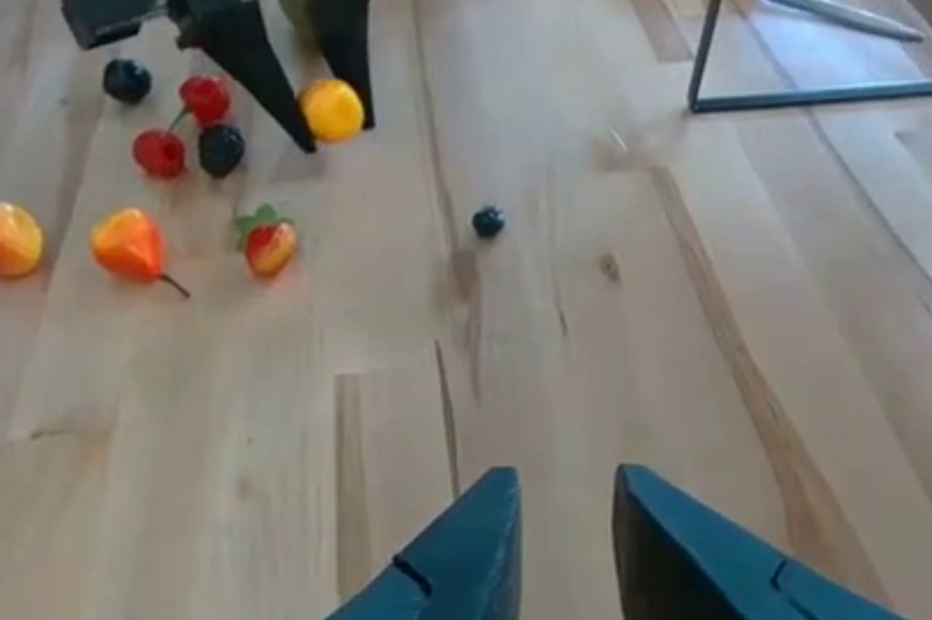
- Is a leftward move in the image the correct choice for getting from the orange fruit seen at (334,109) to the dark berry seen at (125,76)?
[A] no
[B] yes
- B
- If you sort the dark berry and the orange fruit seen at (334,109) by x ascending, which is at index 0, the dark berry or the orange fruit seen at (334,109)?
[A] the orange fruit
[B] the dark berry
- B
